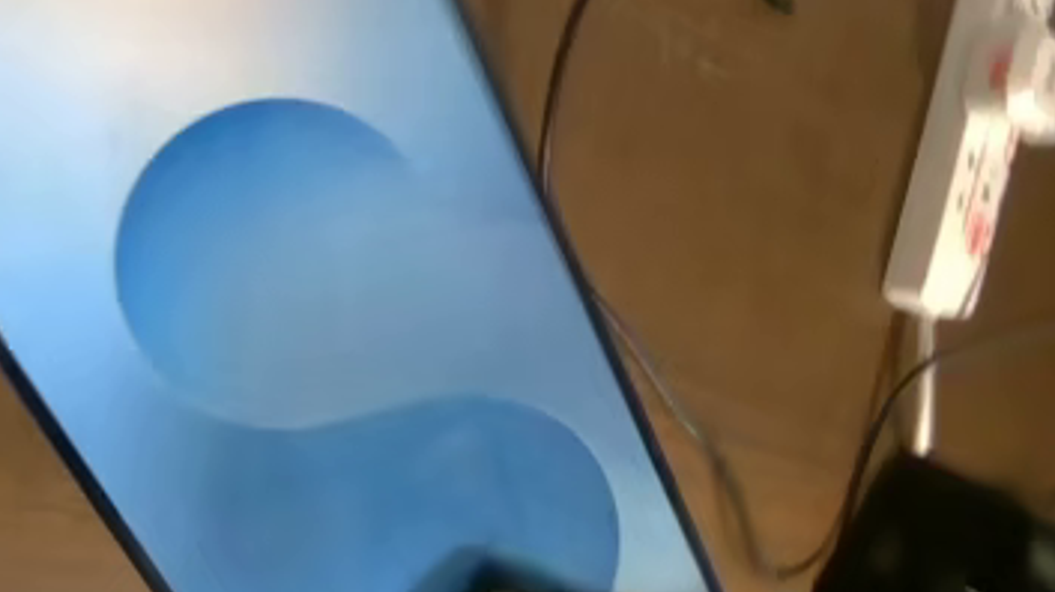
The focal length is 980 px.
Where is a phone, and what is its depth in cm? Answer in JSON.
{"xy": [171, 118], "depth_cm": 12.1}
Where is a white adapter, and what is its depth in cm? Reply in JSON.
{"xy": [1008, 100], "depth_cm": 49.0}
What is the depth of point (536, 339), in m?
0.142
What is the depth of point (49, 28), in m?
0.114
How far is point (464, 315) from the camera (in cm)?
13.8
